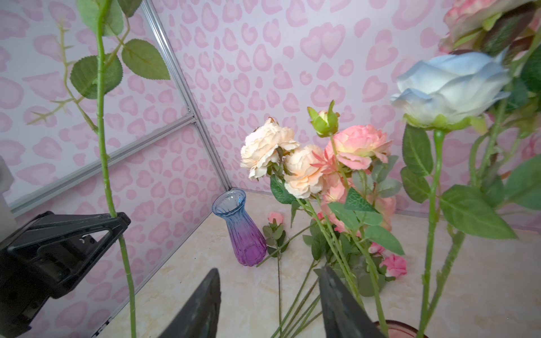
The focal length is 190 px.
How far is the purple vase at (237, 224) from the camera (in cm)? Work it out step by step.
True size ≈ 22.8 cm
Edge pixels: (224, 192), (255, 264)
Apparent size = √((255 − 224)² + (264 − 192)²) = 78 px
Distance from the camera = focal length × true size ÷ apparent size = 190 × 22.8 ÷ 78 = 55.5 cm
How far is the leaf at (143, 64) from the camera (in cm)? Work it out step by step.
True size ≈ 3.5 cm
Edge pixels: (135, 73), (158, 50)
Apparent size = √((158 − 135)² + (73 − 50)²) = 33 px
Distance from the camera = focal length × true size ÷ apparent size = 190 × 3.5 ÷ 33 = 20.2 cm
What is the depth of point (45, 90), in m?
0.52
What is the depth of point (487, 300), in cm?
38.0
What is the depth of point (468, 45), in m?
0.17
